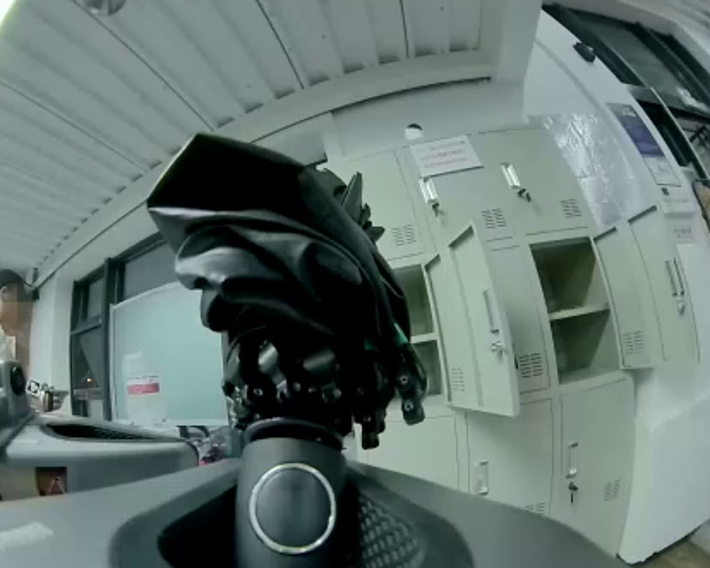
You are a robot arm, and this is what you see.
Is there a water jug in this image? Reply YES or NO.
NO.

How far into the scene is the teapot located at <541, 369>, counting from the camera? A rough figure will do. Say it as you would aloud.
Not in frame.

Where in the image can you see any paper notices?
<441, 155>

